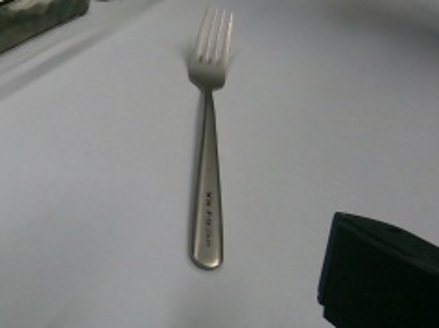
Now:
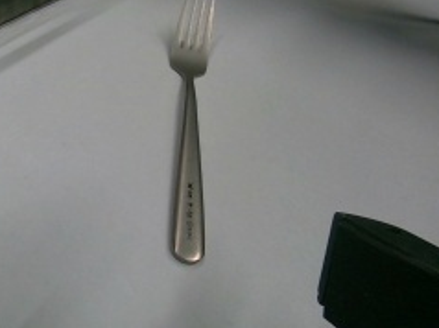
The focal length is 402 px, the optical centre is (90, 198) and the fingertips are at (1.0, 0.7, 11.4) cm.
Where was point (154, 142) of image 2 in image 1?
[173, 153]
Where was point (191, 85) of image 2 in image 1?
[210, 97]
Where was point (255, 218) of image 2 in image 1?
[273, 226]
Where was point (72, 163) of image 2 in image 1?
[95, 171]
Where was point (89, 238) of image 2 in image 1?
[111, 244]
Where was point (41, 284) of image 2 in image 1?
[64, 286]
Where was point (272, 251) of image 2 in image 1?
[289, 258]
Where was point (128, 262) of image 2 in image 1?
[148, 267]
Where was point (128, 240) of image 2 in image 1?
[148, 246]
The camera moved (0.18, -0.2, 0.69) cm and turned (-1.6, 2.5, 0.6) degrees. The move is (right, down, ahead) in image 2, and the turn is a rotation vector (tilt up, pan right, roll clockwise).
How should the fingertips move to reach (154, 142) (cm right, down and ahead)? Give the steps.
Same point in image 1: (173, 153)
Lens distortion: small
With the camera's turn undone = (173, 153) rotated by (1.6, -2.5, -0.6) degrees = (155, 141)
Disparity in x = 155 - 154 = 1 px, too small to triangulate
Depth ≈ 19.6 cm
Right of the camera = (x - centre x) × depth / focal length = (154 - 90) × 19.6 / 402 = 3.1 cm
Down from the camera = (y - centre y) × depth / focal length = (142 - 198) × 19.6 / 402 = -2.7 cm
Offset = (right, down, depth) - fingertips = (3.1, -2.7, 19.6) - (1.0, 0.7, 11.4) = (2.1, -3.4, 8.2) cm
If I closed now, would that point be between the fingertips? no
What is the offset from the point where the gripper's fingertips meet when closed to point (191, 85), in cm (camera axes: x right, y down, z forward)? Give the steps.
Same point in image 1: (210, 97)
Lens distortion: small
With the camera's turn undone = (210, 97) rotated by (1.6, -2.5, -0.6) degrees = (191, 85)
Disparity in x = 191 - 191 = 0 px, too small to triangulate
Depth ≈ 23.0 cm
Right of the camera = (x - centre x) × depth / focal length = (191 - 90) × 23.0 / 402 = 5.8 cm
Down from the camera = (y - centre y) × depth / focal length = (85 - 198) × 23.0 / 402 = -6.5 cm
Offset = (right, down, depth) - fingertips = (5.8, -6.5, 23.0) - (1.0, 0.7, 11.4) = (4.8, -7.2, 11.6) cm
If I closed now, would that point be between the fingertips? no
